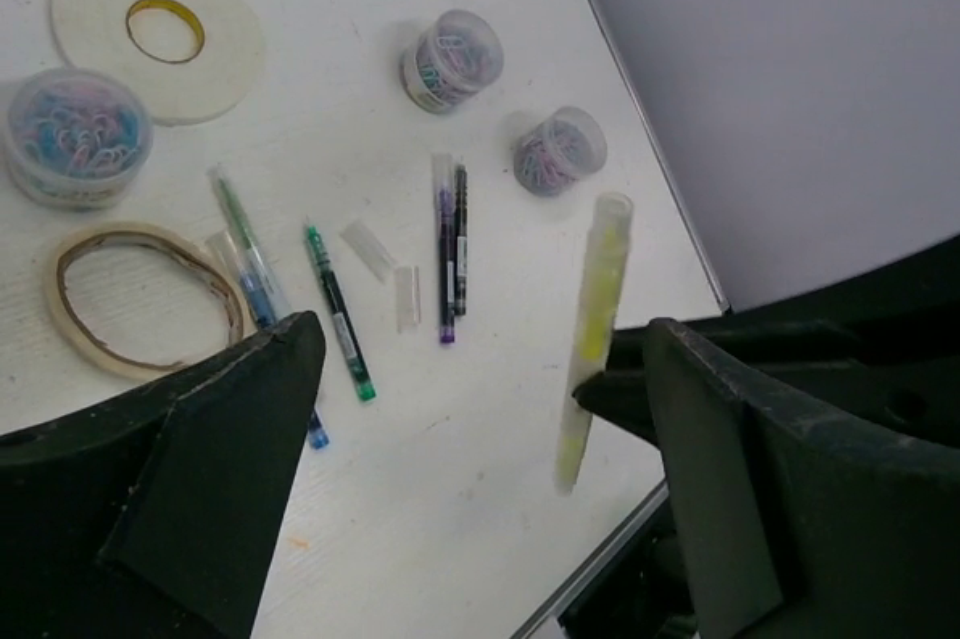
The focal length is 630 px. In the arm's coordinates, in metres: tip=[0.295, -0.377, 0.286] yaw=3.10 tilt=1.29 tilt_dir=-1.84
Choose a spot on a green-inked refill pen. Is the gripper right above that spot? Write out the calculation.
Green-inked refill pen: pixel (324, 269)
Where the gripper would land: (202, 408)
Error right in the picture ≈ 0.058 m
Error up in the picture ≈ 0.090 m
Picture right, in the arm's axes = (cos(yaw), sin(yaw)) = (cos(3.10), sin(3.10)) = (-0.999, 0.042)
Picture up, in the arm's axes = (-sin(yaw), cos(yaw)) = (-0.042, -0.999)
Move = error right · picture right + error up · picture up = 0.058 · (-0.999, 0.042) + 0.090 · (-0.042, -0.999) = (-0.062, -0.087) m
Target = tip + move = (0.295, -0.377) + (-0.062, -0.087) = (0.233, -0.464) m
Distance to move = √((-0.062)² + (-0.087)²) = 0.107 m
Lined up (within 0.02 m)? 0.107 ≥ 0.02, so no
